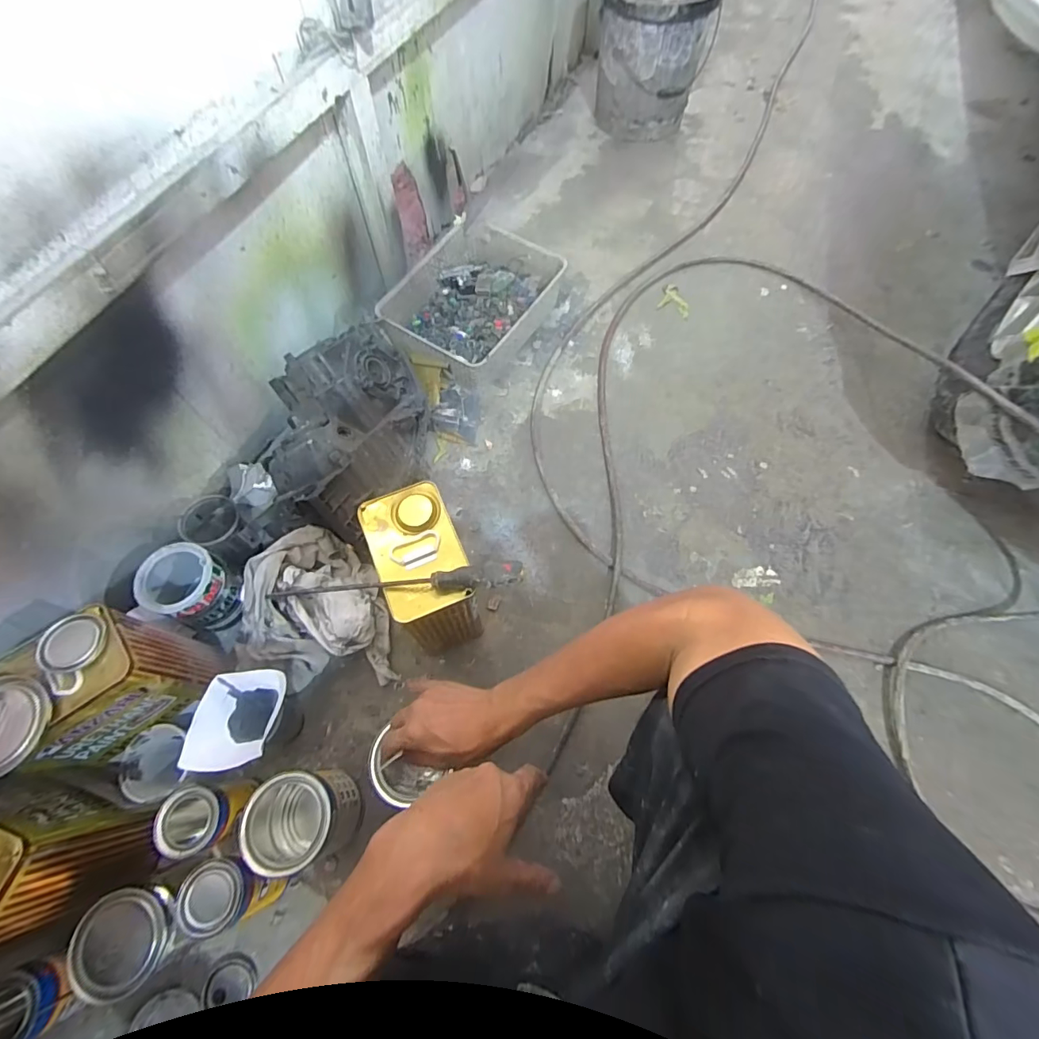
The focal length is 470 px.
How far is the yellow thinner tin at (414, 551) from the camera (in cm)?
69.1
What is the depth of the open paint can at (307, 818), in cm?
61.0
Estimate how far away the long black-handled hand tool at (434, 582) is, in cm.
55.2
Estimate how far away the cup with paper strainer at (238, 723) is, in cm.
64.8
